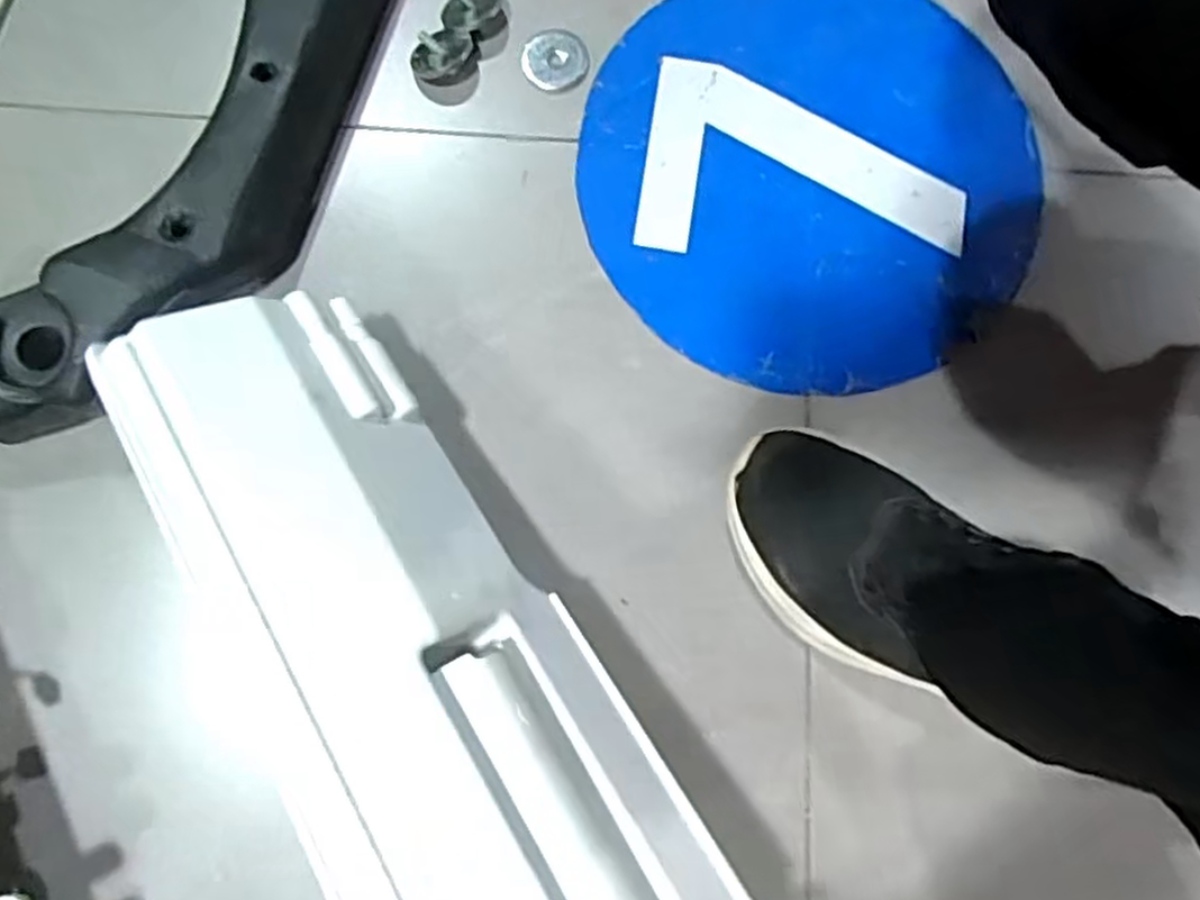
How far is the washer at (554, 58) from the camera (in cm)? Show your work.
Edge pixels: (519, 62), (590, 62)
Actual span ≈ 4.6 cm
Span in the image = 590 - 519 = 71 px
Focal length ≈ 850 px
Depth = focal length * actual span / span in the image = 850 * 4.6 / 71 = 55.1 cm
